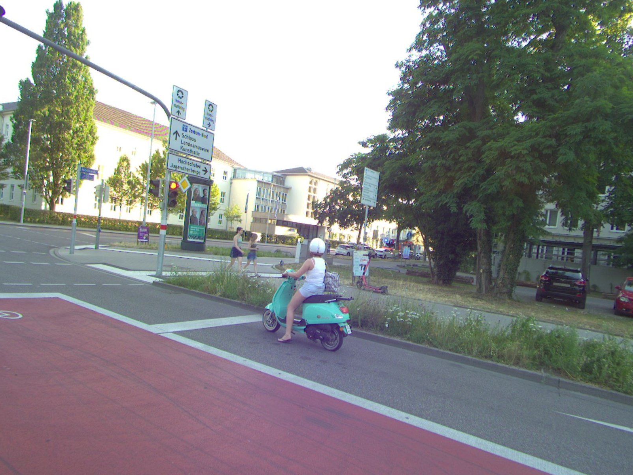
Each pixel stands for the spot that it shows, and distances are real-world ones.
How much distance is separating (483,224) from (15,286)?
15.8m

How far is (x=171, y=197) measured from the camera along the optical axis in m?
47.2

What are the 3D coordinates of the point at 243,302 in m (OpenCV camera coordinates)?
(-1.76, 1.50, 9.25)

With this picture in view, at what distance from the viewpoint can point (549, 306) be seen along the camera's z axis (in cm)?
1622

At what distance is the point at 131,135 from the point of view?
56.9 meters

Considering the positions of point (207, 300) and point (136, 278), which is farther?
point (136, 278)

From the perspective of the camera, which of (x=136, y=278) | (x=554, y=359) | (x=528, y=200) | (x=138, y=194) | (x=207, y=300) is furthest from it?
(x=138, y=194)

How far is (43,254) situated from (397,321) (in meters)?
13.9

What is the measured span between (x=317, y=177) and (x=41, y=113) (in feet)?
165

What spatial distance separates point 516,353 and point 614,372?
1282 mm

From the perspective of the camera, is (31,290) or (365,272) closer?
(31,290)

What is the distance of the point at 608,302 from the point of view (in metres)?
22.5

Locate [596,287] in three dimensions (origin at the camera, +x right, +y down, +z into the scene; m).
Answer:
(20.98, 3.61, 29.92)

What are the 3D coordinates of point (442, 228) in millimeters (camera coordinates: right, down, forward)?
(6267, -445, 19751)

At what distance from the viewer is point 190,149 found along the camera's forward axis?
12.8 m

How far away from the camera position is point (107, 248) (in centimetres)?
2120

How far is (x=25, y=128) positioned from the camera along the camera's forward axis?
3666cm

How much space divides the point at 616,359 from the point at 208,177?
467 inches

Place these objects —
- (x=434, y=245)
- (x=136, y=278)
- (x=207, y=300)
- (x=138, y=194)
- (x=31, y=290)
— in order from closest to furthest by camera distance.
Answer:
(x=31, y=290)
(x=207, y=300)
(x=136, y=278)
(x=434, y=245)
(x=138, y=194)

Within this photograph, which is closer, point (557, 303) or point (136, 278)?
point (136, 278)

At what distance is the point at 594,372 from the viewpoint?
6111mm

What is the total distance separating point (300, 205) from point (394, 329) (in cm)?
7190

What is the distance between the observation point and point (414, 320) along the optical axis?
7.80 m
